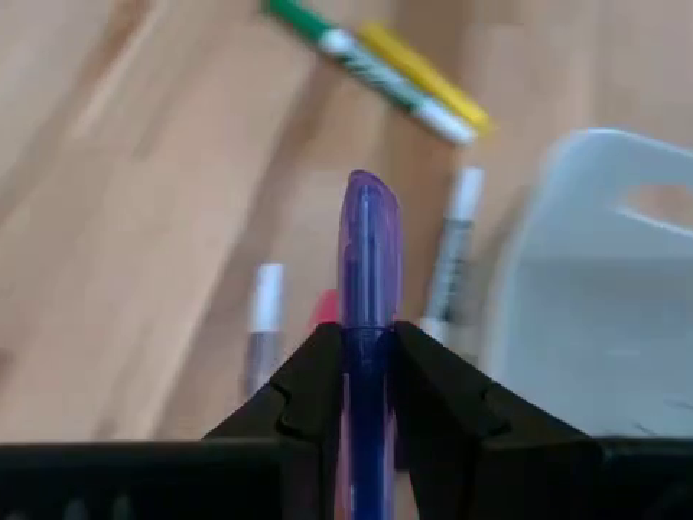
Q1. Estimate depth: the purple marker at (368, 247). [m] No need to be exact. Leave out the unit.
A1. 0.09

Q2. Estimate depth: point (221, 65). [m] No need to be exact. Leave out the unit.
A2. 0.23

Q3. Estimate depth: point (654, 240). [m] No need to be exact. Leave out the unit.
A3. 0.18

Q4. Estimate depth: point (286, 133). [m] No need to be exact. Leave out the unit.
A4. 0.22

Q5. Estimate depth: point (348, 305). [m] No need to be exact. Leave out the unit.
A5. 0.09

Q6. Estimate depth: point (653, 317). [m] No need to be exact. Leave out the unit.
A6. 0.21

